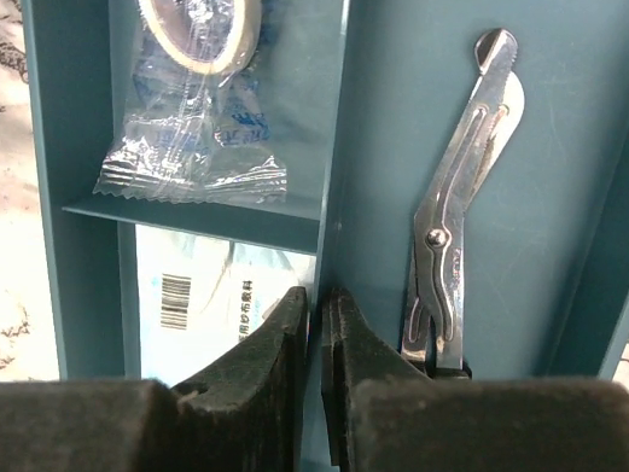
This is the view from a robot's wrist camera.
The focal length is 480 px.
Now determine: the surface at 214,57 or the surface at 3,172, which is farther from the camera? surface at 3,172
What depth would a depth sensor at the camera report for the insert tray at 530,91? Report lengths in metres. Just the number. 0.120
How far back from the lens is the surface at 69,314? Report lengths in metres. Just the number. 0.149
